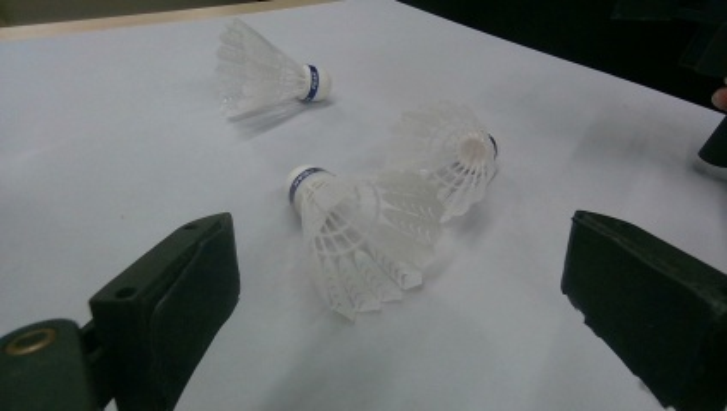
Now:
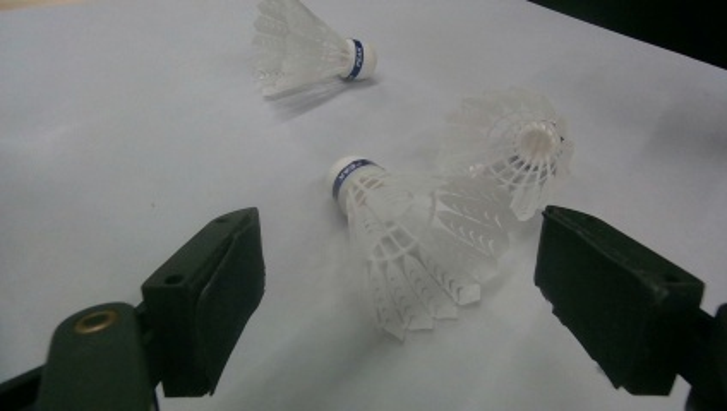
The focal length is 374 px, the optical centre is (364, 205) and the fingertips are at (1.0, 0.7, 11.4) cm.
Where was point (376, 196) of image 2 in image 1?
[325, 196]
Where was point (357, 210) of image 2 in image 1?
[308, 210]
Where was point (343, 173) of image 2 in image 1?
[297, 180]
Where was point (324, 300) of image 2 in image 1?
[283, 291]
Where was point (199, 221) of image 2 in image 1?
[167, 230]
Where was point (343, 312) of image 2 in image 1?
[300, 301]
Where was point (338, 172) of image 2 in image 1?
[293, 179]
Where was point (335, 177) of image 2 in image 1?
[290, 184]
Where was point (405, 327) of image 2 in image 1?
[356, 310]
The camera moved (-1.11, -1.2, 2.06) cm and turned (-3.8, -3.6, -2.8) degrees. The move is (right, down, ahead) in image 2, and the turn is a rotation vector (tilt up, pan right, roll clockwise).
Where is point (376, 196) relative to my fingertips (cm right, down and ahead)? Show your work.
Match in image 1: (325, 196)
Lens distortion: small
With the camera's turn undone = (325, 196) rotated by (3.8, 3.6, 2.8) degrees = (350, 170)
Shift in x = 350 - 376 = -26 px
Pixels from centre = 350 - 364 = -14 px
Depth = (focal length * move right - pixels from centre * move ahead) / shift = (374 * (-1.11) - (-14) * 2.06) / (-26) = (-415.14 - (-28.84)) / (-26) = -386.3 / (-26) = 14.9 cm
Right of the camera = (x - centre x) * depth / focal length = (376 - 364) * 14.9 / 374 = 0.5 cm
Down from the camera = (y - centre y) * depth / focal length = (196 - 205) * 14.9 / 374 = -0.4 cm
Offset = (right, down, depth) - fingertips = (0.5, -0.4, 14.9) - (1.0, 0.7, 11.4) = (-0.5, -1.1, 3.5) cm
Between the fingers? no
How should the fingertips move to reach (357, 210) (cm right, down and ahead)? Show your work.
Match in image 1: (308, 210)
Lens distortion: small
With the camera's turn undone = (308, 210) rotated by (3.8, 3.6, 2.8) degrees = (332, 183)
Shift in y = 183 - 210 = -27 px
Pixels from centre = 183 - 205 = -22 px
Depth = (focal length * move down - pixels from centre * move ahead) / shift = (374 * (-1.2) - (-22) * 2.06) / (-27) = (-448.8 - (-45.32)) / (-27) = -403.48 / (-27) = 14.9 cm
Right of the camera = (x - centre x) * depth / focal length = (357 - 364) * 14.9 / 374 = -0.3 cm
Down from the camera = (y - centre y) * depth / focal length = (210 - 205) * 14.9 / 374 = 0.2 cm
Offset = (right, down, depth) - fingertips = (-0.3, 0.2, 14.9) - (1.0, 0.7, 11.4) = (-1.3, -0.5, 3.5) cm
Between the fingers? no
